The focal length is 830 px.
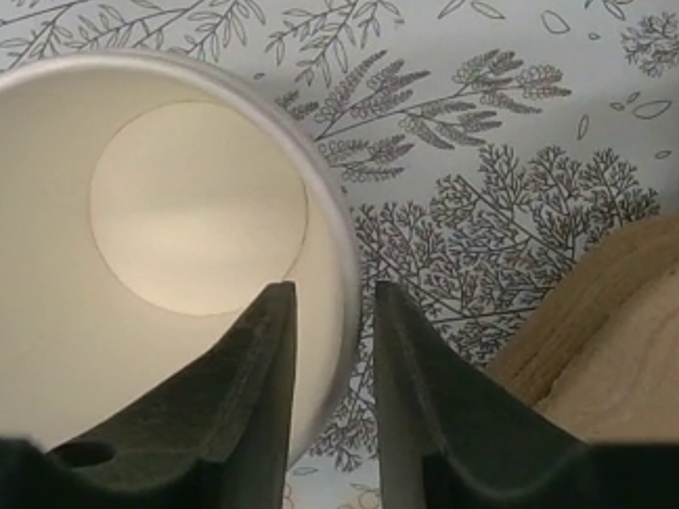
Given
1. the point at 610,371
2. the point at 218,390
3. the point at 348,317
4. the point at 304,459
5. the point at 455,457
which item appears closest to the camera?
the point at 455,457

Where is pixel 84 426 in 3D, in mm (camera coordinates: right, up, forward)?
(-55, -37, 180)

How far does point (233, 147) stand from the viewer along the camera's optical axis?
0.745 feet

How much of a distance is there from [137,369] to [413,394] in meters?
0.13

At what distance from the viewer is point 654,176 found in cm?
24.5

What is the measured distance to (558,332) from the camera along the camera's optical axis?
19.2 centimetres

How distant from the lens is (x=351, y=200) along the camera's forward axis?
0.813 ft

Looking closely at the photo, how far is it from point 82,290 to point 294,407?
0.08 metres

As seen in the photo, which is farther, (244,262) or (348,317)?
(244,262)

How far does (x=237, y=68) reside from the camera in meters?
0.24

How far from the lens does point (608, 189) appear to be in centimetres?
24.6

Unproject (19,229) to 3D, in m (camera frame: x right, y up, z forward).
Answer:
(-0.073, 0.006, 0.186)

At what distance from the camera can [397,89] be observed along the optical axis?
9.43 inches

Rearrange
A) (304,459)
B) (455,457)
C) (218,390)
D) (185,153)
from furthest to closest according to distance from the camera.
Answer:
1. (304,459)
2. (185,153)
3. (218,390)
4. (455,457)

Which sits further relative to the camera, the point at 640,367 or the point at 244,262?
the point at 244,262

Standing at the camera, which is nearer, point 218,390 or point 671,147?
point 218,390

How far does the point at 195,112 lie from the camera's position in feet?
0.74

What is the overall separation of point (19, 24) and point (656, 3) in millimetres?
186

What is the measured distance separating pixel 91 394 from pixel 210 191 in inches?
2.64

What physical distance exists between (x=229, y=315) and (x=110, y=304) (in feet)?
0.11

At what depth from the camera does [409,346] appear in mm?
110

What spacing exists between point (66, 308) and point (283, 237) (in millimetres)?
62

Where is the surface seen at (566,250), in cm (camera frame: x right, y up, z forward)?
(6.9, 0.1, 25.1)
